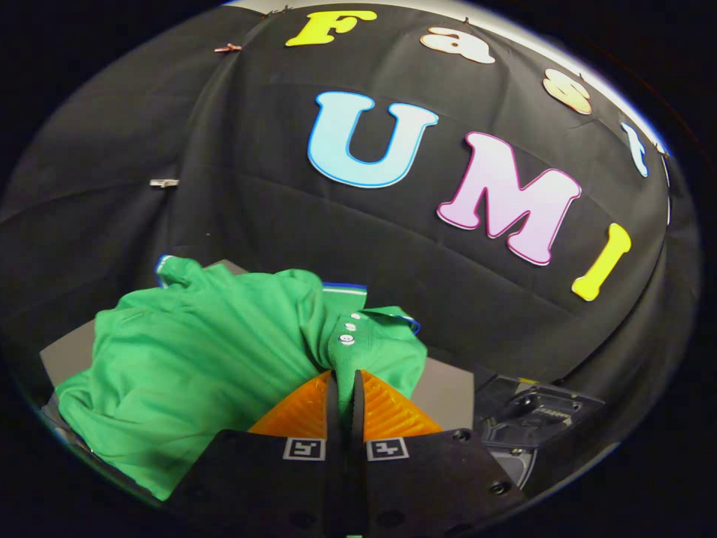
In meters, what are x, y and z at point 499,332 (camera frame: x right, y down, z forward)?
(0.475, 0.242, 0.680)

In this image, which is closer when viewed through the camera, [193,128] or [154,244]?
[193,128]

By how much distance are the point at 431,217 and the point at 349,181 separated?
0.249 metres

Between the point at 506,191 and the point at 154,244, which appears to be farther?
the point at 154,244

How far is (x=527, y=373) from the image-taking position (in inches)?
27.41

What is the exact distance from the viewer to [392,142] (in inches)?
21.93

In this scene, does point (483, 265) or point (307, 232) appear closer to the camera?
point (483, 265)

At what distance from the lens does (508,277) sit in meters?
0.616

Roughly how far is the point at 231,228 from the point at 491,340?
1.022 m

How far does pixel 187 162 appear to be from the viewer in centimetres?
63.3

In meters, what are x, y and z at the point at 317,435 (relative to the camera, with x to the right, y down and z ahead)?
(-0.015, 0.076, 0.072)

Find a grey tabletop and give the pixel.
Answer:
[447,393]

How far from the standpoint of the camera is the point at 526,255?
57.7 centimetres

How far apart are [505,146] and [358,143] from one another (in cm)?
41.8

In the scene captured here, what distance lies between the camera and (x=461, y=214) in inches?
23.38

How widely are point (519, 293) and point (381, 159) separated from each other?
0.608m

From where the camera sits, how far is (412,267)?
26.95 inches

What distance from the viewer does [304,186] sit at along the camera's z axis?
0.658 m
